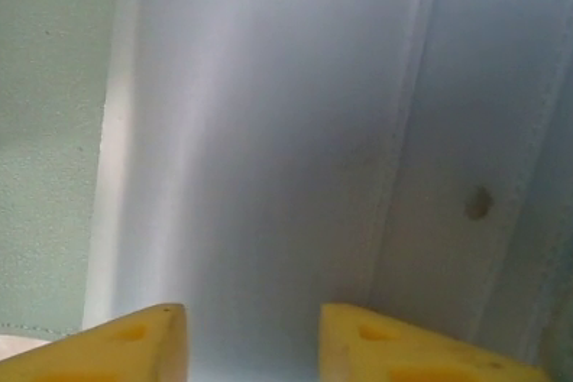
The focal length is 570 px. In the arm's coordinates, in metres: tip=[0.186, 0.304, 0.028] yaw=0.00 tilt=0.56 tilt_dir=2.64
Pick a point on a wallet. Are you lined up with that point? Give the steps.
Wallet: pixel (261, 106)
Where the gripper would land: (264, 321)
Gap right in the image ≈ 0.000 m
Gap up in the image ≈ 0.037 m
Image right, in the arm's axes = (cos(yaw), sin(yaw)) = (cos(0.00), sin(0.00)) = (1.000, 0.000)
Image up, in the arm's axes = (-sin(yaw), cos(yaw)) = (0.000, 1.000)
Move = gap right × image right + gap up × image up = 0.000 × (1.000, 0.000) + 0.037 × (0.000, 1.000) = (0.000, 0.037) m
Goal = tip + move = (0.186, 0.304) + (0.000, 0.037) = (0.186, 0.341) m
Length of the move = √(0.000² + 0.037²) = 0.037 m
Lined up (within 0.02 m)? 0.037 ≥ 0.02, so no
